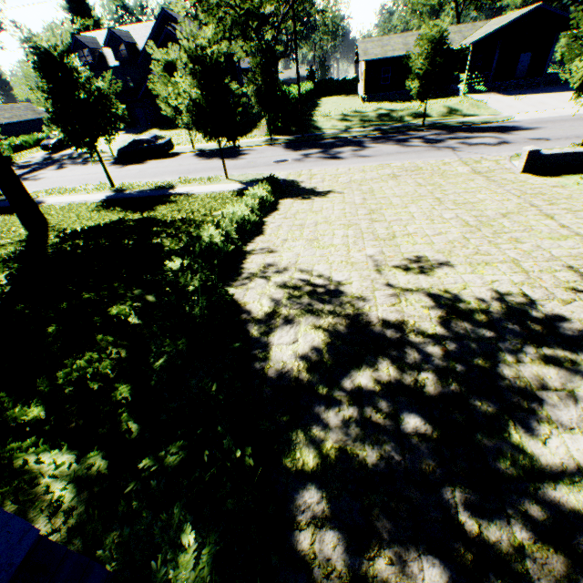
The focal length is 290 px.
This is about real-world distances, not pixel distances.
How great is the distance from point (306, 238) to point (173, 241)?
11.0 ft

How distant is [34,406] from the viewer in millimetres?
3324

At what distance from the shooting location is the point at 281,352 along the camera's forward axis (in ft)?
13.6

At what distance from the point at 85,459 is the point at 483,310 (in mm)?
5355

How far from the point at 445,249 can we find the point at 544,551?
5224mm

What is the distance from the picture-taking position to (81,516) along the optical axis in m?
2.45

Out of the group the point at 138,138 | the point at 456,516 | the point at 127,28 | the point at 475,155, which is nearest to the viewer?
the point at 456,516

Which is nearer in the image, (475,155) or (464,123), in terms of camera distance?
(475,155)

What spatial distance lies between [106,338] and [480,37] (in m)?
40.5

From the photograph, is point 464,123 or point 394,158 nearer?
point 394,158

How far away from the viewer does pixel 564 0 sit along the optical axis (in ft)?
210

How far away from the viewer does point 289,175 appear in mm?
15492

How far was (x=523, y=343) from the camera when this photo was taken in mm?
3840

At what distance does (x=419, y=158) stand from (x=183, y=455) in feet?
57.3

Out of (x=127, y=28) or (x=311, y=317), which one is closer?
(x=311, y=317)

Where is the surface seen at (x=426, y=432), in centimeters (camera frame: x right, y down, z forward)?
(142, 148, 306)

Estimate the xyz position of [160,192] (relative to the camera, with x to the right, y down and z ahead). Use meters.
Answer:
(-6.85, -5.18, 15.27)

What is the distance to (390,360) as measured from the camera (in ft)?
12.6

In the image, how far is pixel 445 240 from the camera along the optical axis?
676cm

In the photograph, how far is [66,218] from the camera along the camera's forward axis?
12359mm

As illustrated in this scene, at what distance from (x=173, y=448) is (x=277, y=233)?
6595mm

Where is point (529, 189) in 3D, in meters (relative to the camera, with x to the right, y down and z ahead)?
(8.00, -3.44, 9.79)

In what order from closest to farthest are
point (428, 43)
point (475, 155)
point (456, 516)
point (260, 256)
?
point (456, 516)
point (260, 256)
point (475, 155)
point (428, 43)
